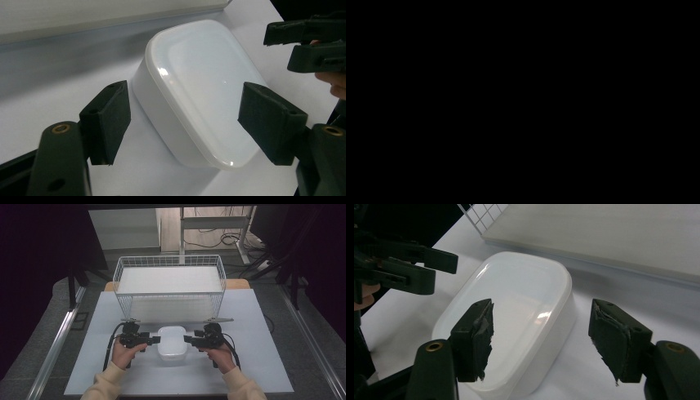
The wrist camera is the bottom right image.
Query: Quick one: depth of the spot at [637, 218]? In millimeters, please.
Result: 209 millimeters.
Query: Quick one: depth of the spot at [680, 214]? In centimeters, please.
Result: 18.8 centimeters.
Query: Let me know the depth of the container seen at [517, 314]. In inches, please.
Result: 5.7 inches.
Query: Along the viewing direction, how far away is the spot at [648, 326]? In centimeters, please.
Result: 15.9 centimeters.
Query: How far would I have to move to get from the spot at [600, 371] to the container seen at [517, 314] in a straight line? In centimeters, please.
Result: 9.0 centimeters.
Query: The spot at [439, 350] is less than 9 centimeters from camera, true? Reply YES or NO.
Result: YES.
